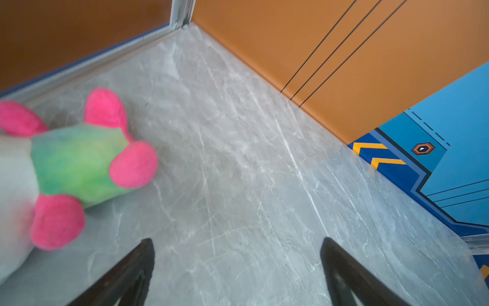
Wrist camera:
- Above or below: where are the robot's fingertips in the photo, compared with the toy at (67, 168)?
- Below.
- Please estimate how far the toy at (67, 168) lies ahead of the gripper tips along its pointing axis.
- 5.7 cm.
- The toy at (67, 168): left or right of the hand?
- Left.
